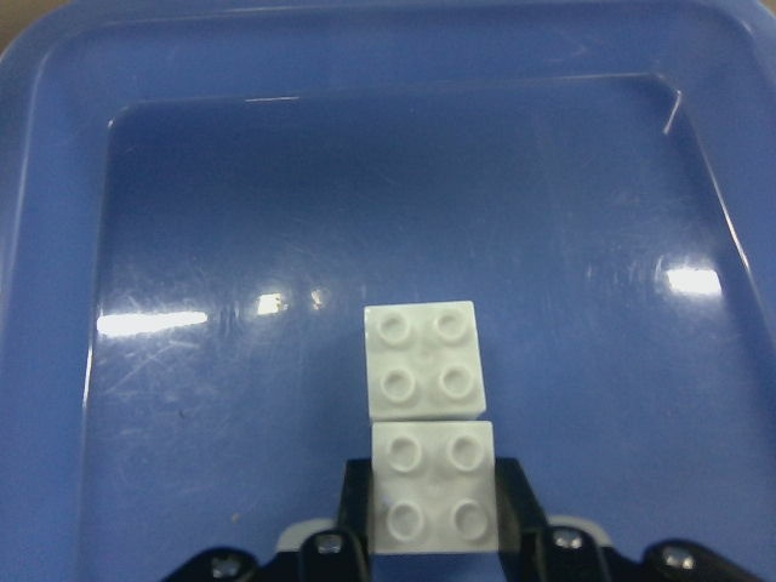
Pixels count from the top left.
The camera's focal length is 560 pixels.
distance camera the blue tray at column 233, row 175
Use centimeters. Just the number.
19.8
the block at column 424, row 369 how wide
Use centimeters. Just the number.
3.1
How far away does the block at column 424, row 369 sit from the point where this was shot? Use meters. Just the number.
0.154
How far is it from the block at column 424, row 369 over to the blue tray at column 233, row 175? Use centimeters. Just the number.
9.9
